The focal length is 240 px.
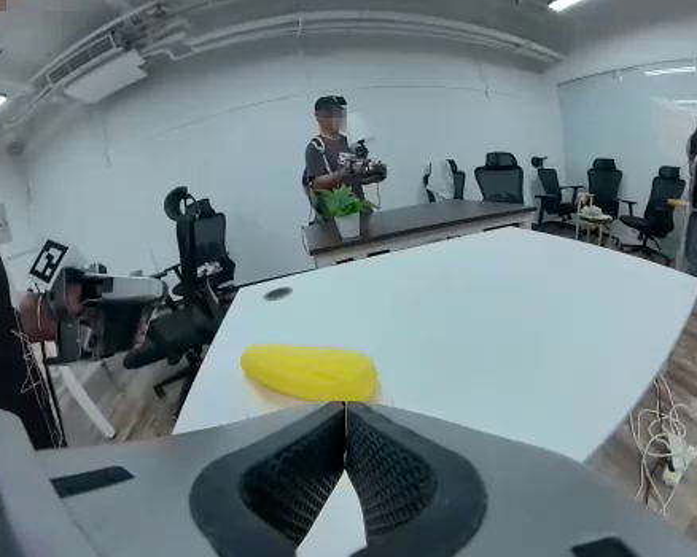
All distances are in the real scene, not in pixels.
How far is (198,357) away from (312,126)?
2.64 meters

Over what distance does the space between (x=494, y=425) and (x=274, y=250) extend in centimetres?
297.0

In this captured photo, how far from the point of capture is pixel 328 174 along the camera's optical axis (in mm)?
1549

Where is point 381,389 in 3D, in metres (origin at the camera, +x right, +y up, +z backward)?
(0.035, -0.116, -0.238)

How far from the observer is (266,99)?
7.757 feet

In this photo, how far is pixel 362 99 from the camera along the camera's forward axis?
8.257 feet

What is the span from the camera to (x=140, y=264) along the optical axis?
8.684ft

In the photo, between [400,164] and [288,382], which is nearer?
[288,382]

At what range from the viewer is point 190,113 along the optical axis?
88.43 inches

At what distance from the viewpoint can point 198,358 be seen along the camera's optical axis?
1.27m

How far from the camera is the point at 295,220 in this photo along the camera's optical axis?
2846 mm

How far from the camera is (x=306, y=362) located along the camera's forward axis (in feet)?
0.73

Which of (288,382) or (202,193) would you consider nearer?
(288,382)

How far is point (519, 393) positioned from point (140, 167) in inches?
149.91

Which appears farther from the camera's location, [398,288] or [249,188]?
[249,188]

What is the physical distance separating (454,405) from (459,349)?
88mm

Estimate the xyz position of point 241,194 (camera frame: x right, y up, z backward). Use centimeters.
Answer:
(-127.7, 100.3, -265.4)

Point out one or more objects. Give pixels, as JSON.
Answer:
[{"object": "person", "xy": [338, 172]}]
